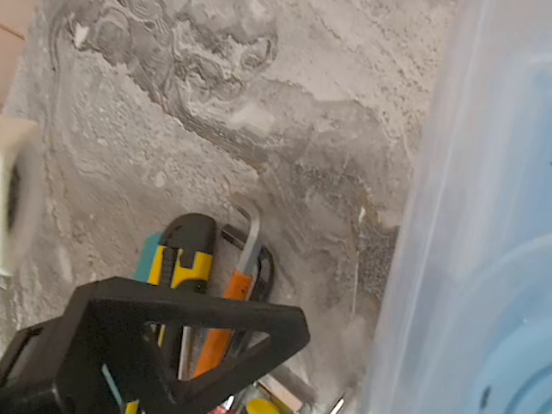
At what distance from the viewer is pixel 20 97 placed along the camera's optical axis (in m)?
0.548

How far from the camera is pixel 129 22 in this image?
17.71 inches

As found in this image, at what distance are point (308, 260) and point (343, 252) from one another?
21 millimetres

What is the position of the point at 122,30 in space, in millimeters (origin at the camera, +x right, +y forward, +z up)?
(-115, 455, 121)

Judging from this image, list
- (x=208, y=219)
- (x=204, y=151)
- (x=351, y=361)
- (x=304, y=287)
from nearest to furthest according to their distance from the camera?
1. (x=351, y=361)
2. (x=304, y=287)
3. (x=208, y=219)
4. (x=204, y=151)

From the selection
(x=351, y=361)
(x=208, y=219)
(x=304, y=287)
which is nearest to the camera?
(x=351, y=361)

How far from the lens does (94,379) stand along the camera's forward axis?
0.198 metres

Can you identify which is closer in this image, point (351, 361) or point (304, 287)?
point (351, 361)

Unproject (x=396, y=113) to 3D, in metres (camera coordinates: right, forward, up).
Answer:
(0.057, 0.276, 0.040)

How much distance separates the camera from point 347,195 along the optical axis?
0.928 ft

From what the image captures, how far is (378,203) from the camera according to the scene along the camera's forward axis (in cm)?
27.0

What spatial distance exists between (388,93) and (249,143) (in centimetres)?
8.9

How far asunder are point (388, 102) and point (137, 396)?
0.553 ft

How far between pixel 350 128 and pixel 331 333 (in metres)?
0.095

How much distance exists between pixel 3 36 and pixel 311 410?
21.21 inches

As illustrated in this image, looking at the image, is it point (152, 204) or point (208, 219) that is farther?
point (152, 204)

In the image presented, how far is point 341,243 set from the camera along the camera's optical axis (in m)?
0.278

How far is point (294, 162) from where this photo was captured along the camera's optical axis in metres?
0.310

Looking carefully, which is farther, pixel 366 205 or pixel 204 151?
pixel 204 151

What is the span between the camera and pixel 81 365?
18.9 cm

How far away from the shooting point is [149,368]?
0.722 ft

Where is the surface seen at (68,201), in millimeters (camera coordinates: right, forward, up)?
(-159, 453, 1)
